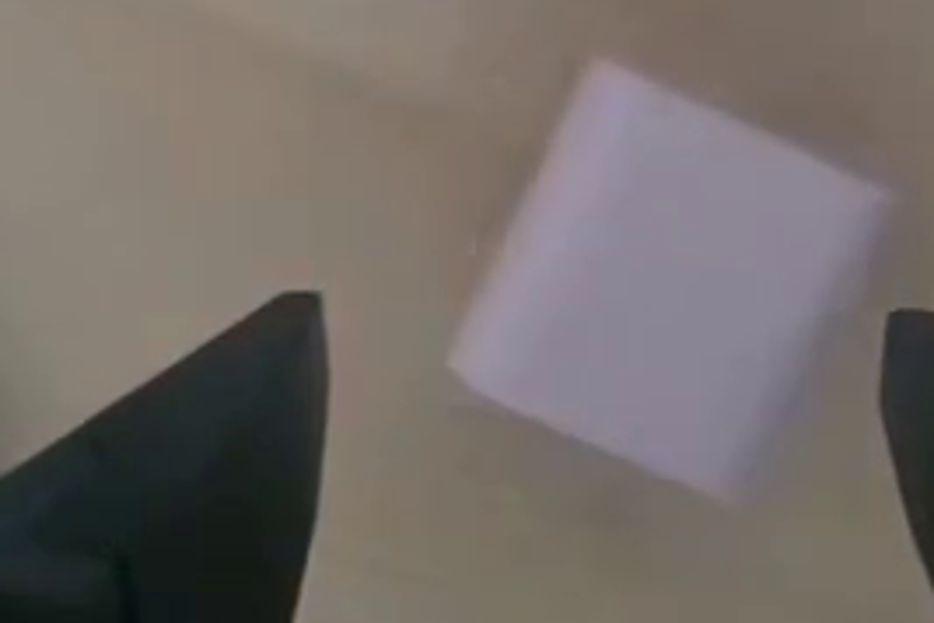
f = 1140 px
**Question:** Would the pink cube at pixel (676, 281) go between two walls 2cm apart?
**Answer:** no

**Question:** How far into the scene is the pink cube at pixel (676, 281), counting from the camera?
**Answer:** 13.1cm

